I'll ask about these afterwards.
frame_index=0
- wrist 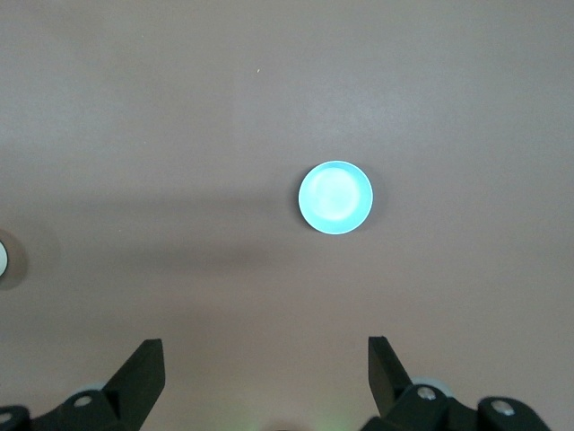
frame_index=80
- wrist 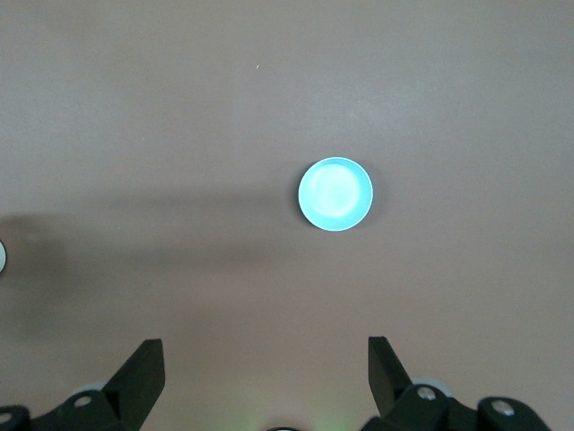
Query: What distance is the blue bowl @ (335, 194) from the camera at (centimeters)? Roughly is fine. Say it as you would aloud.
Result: Sixty centimetres.
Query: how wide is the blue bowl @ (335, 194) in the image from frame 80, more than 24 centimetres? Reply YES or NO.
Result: NO.
